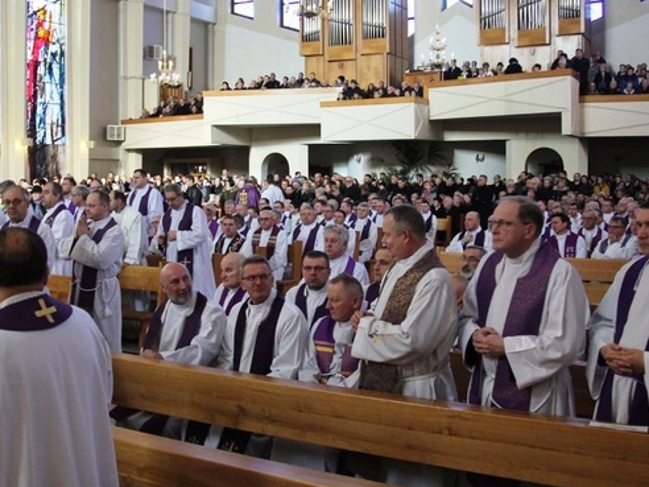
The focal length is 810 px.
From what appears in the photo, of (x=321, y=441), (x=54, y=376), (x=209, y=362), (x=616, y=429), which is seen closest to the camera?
(x=54, y=376)

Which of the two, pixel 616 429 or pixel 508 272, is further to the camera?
pixel 508 272

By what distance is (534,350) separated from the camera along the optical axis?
3.41 m

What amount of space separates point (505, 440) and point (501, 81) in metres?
16.3

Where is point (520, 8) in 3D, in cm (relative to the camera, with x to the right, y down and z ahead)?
(518, -621, 2122)

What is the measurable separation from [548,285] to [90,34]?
22.0 metres

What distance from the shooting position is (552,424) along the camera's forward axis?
2884 millimetres

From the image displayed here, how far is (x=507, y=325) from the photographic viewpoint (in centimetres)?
361

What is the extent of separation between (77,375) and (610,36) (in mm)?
22723

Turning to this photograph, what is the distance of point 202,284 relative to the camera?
30.5 ft

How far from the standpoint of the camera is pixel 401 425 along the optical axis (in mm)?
3145

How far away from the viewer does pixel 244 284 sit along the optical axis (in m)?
4.50

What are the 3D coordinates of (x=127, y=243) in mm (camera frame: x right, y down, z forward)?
(-2328, 0, 9465)

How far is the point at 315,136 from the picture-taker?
22695 millimetres

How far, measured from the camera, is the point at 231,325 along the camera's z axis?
458 centimetres

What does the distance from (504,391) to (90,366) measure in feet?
6.33

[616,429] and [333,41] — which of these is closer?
[616,429]

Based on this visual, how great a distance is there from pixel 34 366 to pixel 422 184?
16.1 m

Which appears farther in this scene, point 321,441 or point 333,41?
point 333,41

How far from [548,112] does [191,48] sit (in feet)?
44.0

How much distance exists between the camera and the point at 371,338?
3485mm

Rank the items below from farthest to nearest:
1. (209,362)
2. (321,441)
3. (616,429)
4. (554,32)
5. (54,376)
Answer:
(554,32), (209,362), (321,441), (616,429), (54,376)

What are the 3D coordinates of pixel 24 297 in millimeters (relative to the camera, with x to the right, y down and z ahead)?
(-849, 153, 2268)
